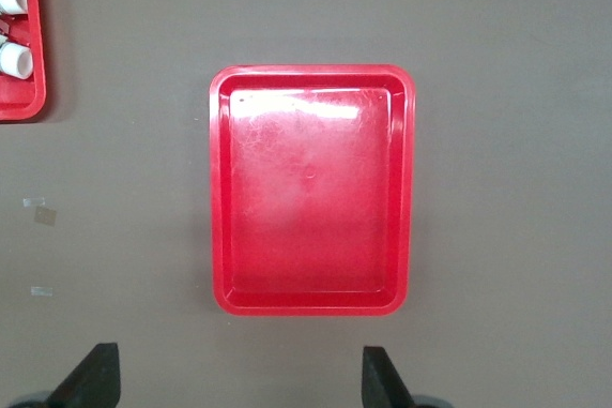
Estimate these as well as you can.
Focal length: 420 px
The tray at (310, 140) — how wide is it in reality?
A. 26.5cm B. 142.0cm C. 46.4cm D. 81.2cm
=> A. 26.5cm
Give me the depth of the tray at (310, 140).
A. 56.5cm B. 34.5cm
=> A. 56.5cm
